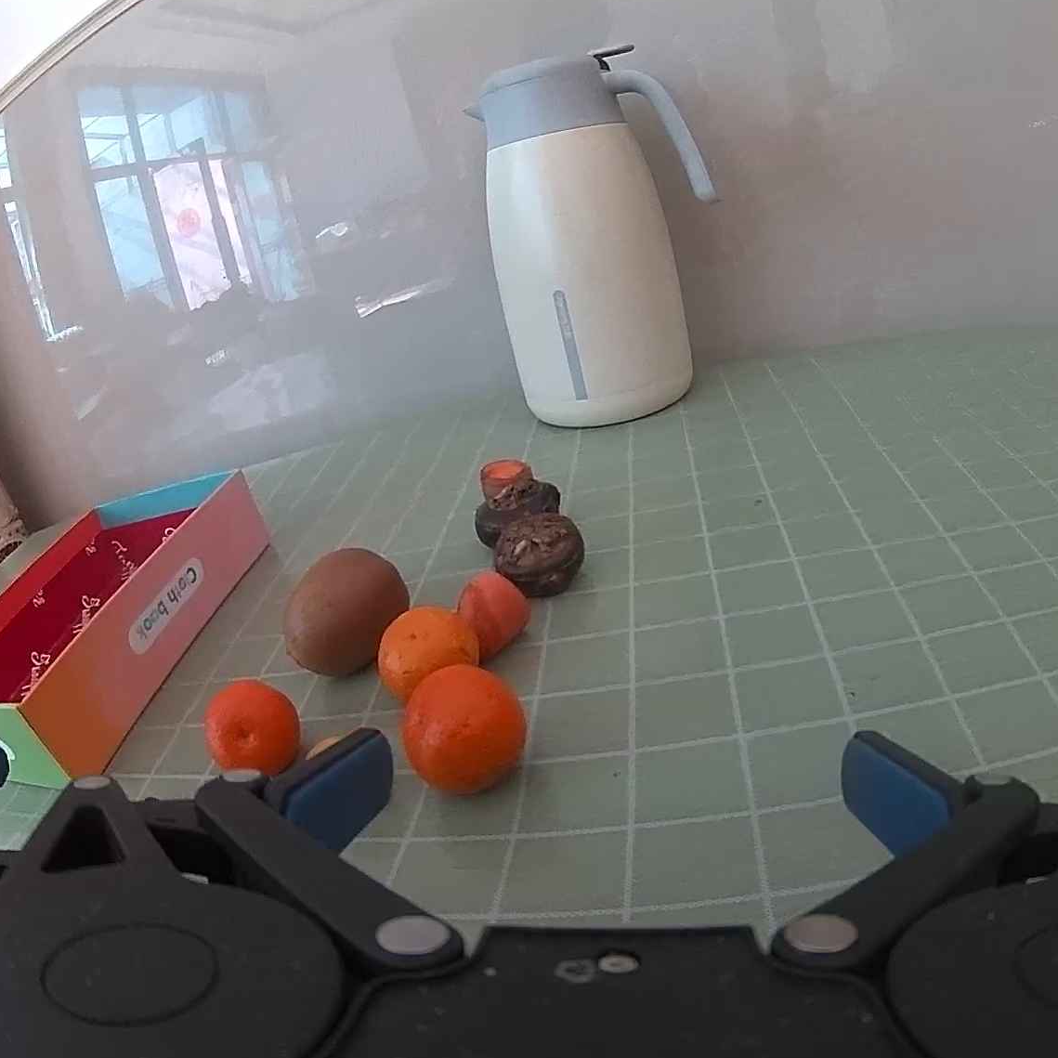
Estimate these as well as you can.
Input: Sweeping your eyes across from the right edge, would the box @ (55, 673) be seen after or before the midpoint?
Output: after
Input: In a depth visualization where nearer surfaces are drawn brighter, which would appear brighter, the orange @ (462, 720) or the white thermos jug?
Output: the orange
